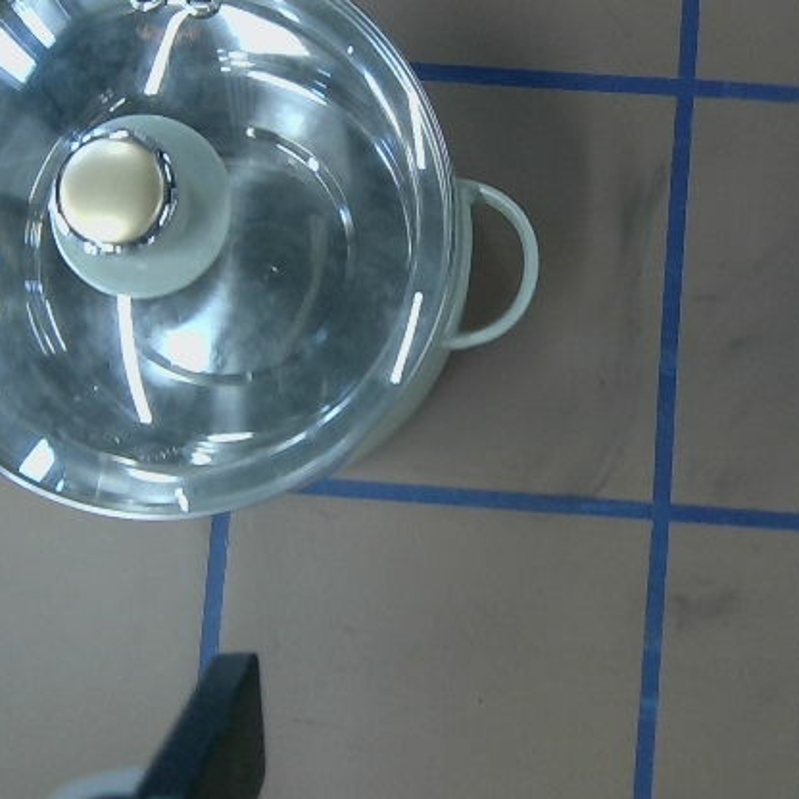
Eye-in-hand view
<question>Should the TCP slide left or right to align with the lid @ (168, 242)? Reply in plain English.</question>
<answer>Should be left.</answer>
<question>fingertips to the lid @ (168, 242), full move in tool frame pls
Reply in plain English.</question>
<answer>Go 0.118 m left, 0.078 m up and 0.168 m forward.</answer>
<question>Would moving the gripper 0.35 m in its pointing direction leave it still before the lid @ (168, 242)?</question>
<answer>No.</answer>
